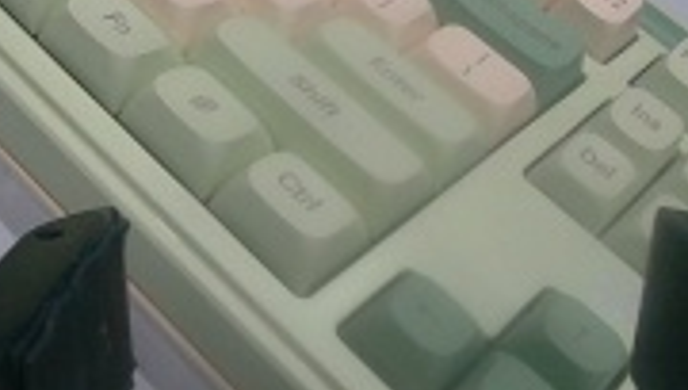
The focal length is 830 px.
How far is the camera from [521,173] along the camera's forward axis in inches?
6.55

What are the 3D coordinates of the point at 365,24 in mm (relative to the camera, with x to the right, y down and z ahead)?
(4, -36, 178)

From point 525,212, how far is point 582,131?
0.027 meters

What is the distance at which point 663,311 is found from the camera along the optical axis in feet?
0.315

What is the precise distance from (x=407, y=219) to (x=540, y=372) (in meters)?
0.036

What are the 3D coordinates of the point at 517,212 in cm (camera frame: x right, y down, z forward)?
(3.3, 0.3, 16.0)

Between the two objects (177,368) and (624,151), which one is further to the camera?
(624,151)

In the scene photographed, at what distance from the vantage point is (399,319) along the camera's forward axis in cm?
12.9

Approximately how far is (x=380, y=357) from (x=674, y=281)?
0.162 ft

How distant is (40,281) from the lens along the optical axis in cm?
7.9

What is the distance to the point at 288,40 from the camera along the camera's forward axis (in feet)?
0.552

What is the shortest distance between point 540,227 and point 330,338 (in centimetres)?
5.1

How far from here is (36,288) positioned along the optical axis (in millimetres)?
77

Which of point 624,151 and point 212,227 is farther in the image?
point 624,151

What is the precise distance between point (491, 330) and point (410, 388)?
0.070 ft

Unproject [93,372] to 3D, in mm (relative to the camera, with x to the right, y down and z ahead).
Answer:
(-26, 18, 84)

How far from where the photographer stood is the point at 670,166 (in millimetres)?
177

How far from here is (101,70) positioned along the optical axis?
0.481ft

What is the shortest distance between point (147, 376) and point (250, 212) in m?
0.033

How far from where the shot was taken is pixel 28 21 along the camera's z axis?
15.3 centimetres
